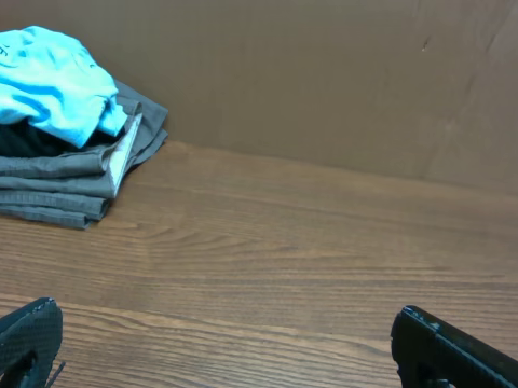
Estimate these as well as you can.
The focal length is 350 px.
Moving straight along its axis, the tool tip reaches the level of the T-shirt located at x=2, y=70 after 13.1 in.
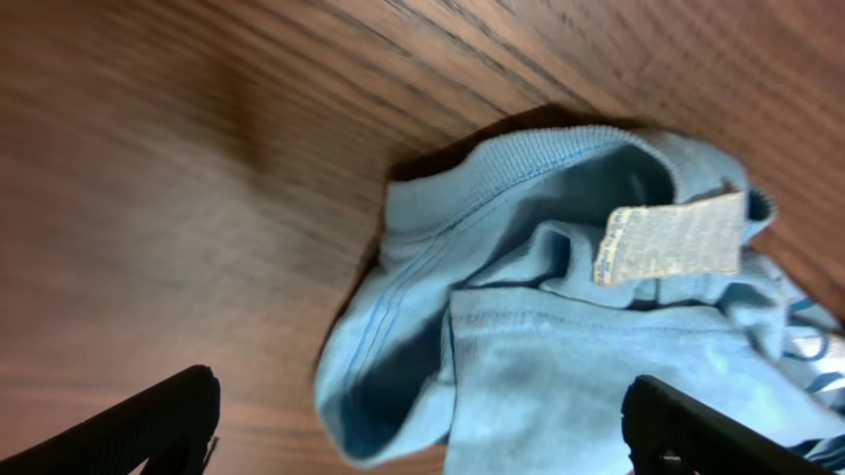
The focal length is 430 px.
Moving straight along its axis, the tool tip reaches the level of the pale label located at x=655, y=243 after 1.5 in.
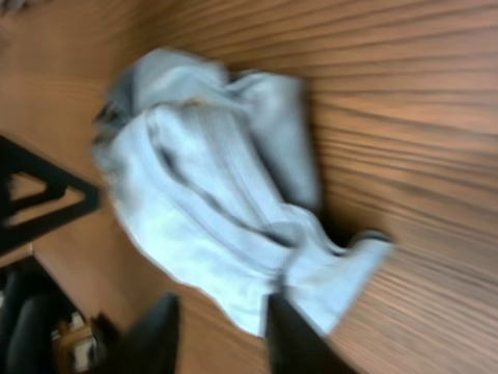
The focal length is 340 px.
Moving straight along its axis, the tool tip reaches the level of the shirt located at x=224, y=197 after 4.1 in.
